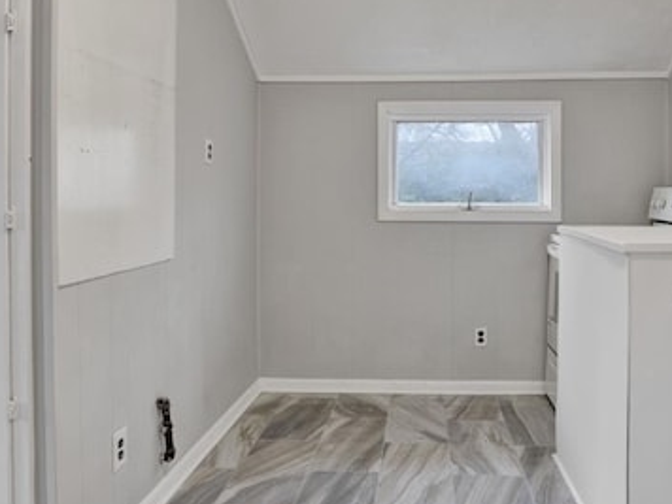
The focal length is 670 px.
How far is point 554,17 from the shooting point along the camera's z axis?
3522 millimetres

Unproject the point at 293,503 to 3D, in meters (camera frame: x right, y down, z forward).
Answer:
(-0.17, 0.98, 2.70)

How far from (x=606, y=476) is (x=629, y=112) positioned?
8.06 ft

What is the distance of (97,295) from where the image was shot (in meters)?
2.14

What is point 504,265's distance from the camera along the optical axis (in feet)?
13.4

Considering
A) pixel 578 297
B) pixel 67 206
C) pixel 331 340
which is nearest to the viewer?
pixel 67 206

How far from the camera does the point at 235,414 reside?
3.68 metres

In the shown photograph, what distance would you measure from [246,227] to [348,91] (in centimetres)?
105

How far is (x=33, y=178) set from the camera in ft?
6.18

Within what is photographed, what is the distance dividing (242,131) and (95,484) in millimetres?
2159

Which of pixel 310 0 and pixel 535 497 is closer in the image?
pixel 535 497

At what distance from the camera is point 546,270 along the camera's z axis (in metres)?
4.05

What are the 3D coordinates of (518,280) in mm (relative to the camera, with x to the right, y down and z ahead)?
(1101, 166, 4078)

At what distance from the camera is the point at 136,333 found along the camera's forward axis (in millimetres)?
2440

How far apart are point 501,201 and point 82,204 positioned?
2.78 metres

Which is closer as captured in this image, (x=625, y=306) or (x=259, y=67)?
(x=625, y=306)

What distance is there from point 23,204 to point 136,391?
2.88 feet

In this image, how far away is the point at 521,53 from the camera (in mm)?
3800

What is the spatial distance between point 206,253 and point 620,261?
187 cm

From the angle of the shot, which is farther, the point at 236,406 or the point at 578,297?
the point at 236,406

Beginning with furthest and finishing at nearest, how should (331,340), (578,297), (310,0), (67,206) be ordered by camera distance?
(331,340) → (310,0) → (578,297) → (67,206)

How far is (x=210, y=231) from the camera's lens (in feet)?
10.7

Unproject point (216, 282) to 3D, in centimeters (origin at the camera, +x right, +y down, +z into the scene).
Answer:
(-60, 15, 336)
